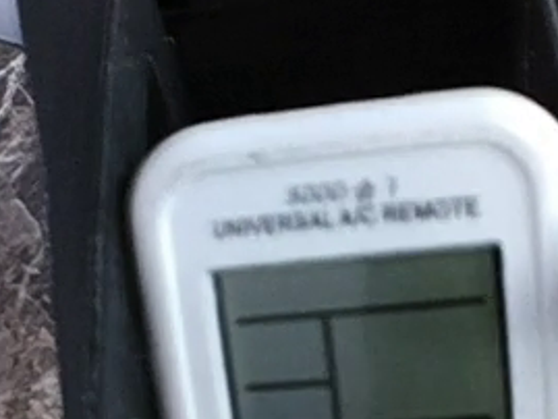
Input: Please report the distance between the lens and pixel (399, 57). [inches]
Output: approximately 4.4 in
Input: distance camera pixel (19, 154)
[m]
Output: approximately 0.513 m
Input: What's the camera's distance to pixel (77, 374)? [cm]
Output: approximately 6.9 cm
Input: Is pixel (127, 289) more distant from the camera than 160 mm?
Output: no
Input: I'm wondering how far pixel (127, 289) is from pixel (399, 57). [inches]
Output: approximately 2.4 in
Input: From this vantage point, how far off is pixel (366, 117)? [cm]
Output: approximately 7.1 cm
